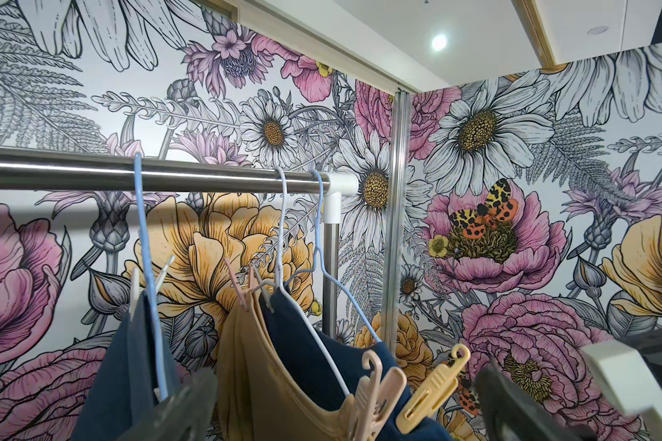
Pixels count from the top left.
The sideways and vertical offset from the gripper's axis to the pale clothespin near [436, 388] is 2.5 in to the right and 3.9 in down.
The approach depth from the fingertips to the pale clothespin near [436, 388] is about 2.7 in.
